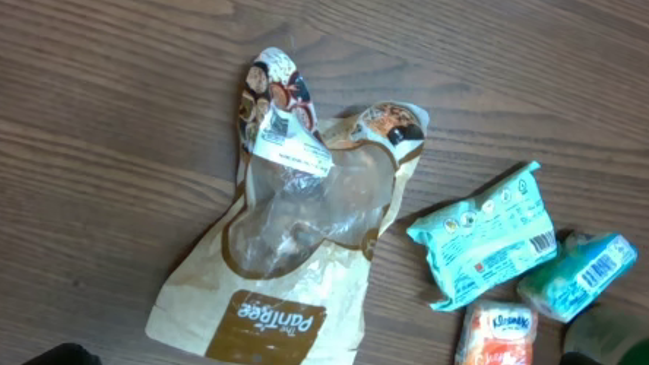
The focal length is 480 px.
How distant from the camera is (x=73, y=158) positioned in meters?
0.32

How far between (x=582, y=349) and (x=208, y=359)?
294mm

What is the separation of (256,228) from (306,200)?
0.124 feet

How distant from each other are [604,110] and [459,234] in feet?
0.57

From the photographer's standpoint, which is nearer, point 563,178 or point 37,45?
point 37,45

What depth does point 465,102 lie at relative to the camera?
37.3cm

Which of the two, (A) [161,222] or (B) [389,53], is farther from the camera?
(B) [389,53]

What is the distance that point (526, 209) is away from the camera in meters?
0.36

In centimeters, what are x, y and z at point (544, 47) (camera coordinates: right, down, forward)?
(17.5, -10.7, 38.3)

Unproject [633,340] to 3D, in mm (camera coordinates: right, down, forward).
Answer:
(220, 113, 331)

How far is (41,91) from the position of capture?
31.9cm

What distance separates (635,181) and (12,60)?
485mm

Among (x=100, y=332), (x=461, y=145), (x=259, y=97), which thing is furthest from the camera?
(x=461, y=145)

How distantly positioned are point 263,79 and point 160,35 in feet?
0.30

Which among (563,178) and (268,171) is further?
(563,178)

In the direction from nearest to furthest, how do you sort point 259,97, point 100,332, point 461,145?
1. point 259,97
2. point 100,332
3. point 461,145

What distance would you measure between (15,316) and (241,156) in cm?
19.1

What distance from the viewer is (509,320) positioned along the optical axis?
0.35 m

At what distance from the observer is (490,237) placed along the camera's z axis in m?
0.35

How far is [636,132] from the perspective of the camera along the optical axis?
401mm

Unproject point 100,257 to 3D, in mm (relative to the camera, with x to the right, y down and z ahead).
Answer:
(-157, 53, 328)

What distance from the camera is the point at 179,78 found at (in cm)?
33.4

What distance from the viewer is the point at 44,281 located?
1.056ft
